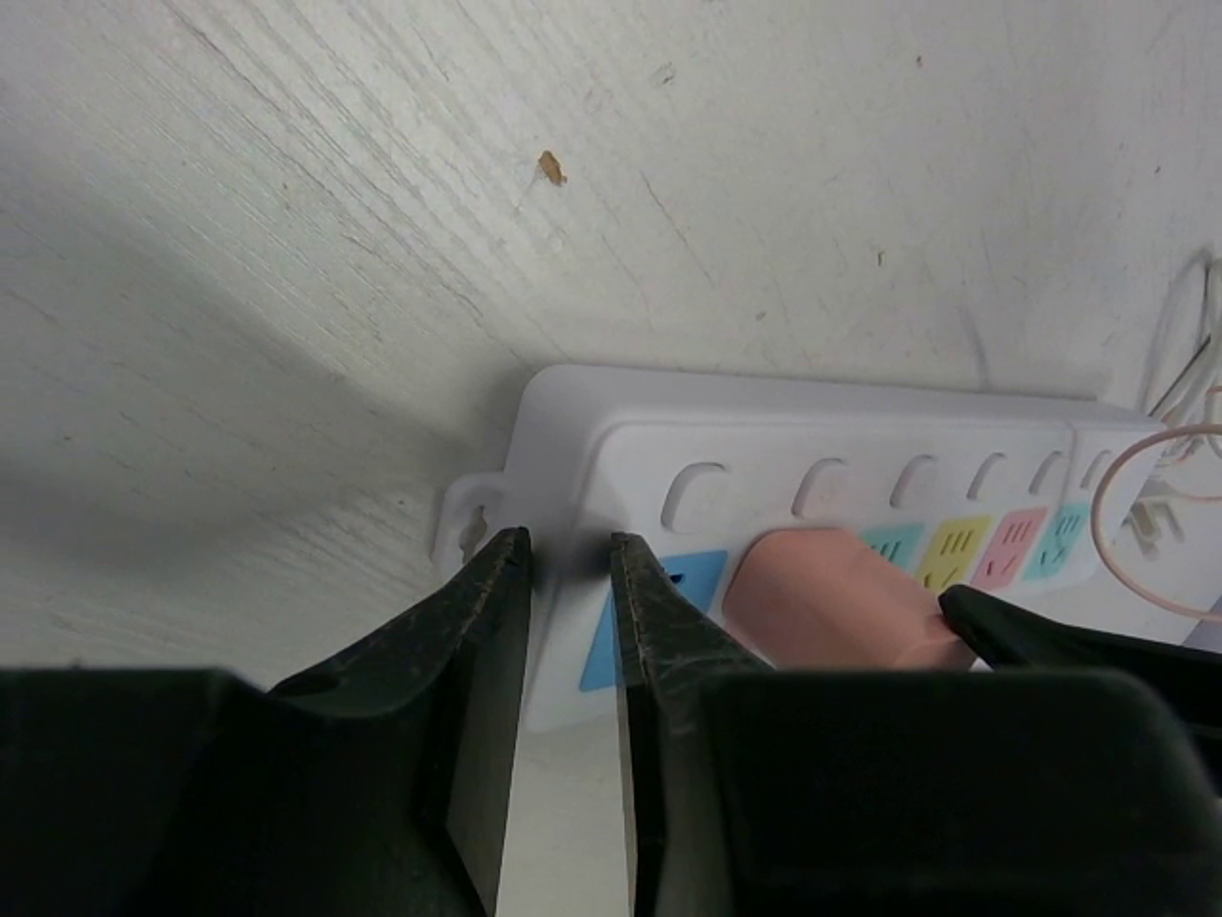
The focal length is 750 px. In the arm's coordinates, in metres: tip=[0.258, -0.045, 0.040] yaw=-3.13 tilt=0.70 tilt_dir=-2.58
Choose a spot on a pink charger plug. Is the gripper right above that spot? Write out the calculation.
Pink charger plug: at (816, 600)
Where the gripper would land: (569, 549)
Gap right in the picture ~ 0.044 m
Gap up in the picture ~ -0.017 m
Picture right, in the arm's axes = (cos(yaw), sin(yaw)) = (cos(-3.13), sin(-3.13)) = (-1.000, -0.012)
Picture up, in the arm's axes = (-sin(yaw), cos(yaw)) = (0.012, -1.000)
Move = gap right * picture right + gap up * picture up = 0.044 * (-1.000, -0.012) + (-0.017) * (0.012, -1.000) = (-0.044, 0.016) m
Goal = tip + move = (0.258, -0.045) + (-0.044, 0.016) = (0.214, -0.029) m
Distance to move = sqrt((-0.044)**2 + 0.016**2) = 0.047 m
Lined up (within 0.02 m)? 0.047 >= 0.02, so no
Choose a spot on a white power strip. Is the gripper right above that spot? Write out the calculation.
White power strip: at (969, 488)
Where the gripper would land: (569, 549)
Gap right in the picture ~ 0.137 m
Gap up in the picture ~ -0.033 m (measured in the arm's xy plane; from this camera angle, the point appears above the landing spot)
Picture right, in the arm's axes = (cos(yaw), sin(yaw)) = (cos(-3.13), sin(-3.13)) = (-1.000, -0.012)
Picture up, in the arm's axes = (-sin(yaw), cos(yaw)) = (0.012, -1.000)
Move = gap right * picture right + gap up * picture up = 0.137 * (-1.000, -0.012) + (-0.033) * (0.012, -1.000) = (-0.137, 0.031) m
Goal = tip + move = (0.258, -0.045) + (-0.137, 0.031) = (0.121, -0.014) m
Distance to move = sqrt((-0.137)**2 + 0.031**2) = 0.140 m
Lined up (within 0.02 m)? 0.140 >= 0.02, so no
